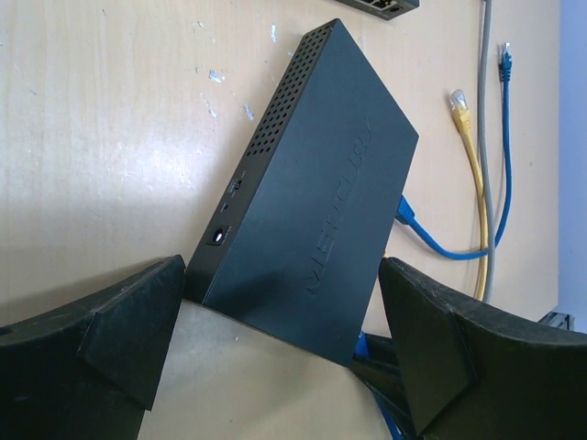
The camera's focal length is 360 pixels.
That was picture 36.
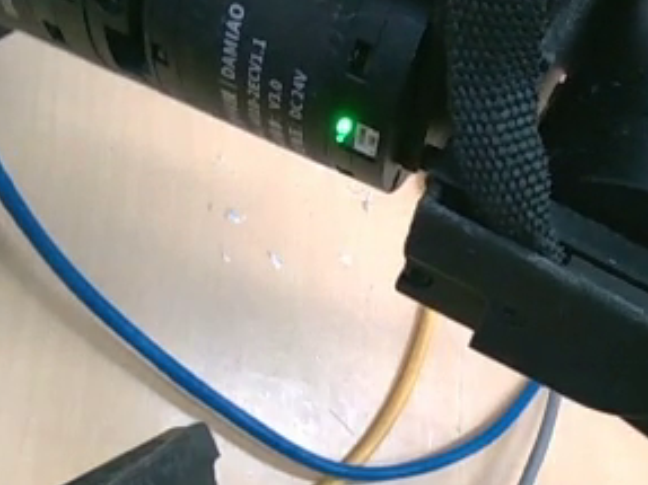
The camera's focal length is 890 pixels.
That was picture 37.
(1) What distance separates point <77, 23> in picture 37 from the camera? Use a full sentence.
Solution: From the lens, point <77, 23> in picture 37 is about 6.6 inches away.
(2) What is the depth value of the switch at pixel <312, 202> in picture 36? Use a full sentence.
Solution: The camera is separated from the switch at pixel <312, 202> in picture 36 by 6.7 inches.
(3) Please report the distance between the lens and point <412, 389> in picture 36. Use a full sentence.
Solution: The image puts point <412, 389> in picture 36 at a depth of 4.5 inches.
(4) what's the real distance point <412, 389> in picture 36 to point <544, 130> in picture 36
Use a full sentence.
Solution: The 3D distance between point <412, 389> in picture 36 and point <544, 130> in picture 36 comes to 24.6 inches.
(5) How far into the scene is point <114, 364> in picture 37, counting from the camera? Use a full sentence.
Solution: The z-distance from the camera to point <114, 364> in picture 37 is 12.2 inches.
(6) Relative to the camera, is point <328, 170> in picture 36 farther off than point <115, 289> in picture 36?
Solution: yes
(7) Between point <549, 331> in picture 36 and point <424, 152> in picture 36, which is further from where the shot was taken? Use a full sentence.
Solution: Of point <424, 152> in picture 36 and point <549, 331> in picture 36, the more remote from the camera is point <424, 152> in picture 36.
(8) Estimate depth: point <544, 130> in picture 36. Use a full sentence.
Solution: Measured from the camera, point <544, 130> in picture 36 is 22.7 inches away.
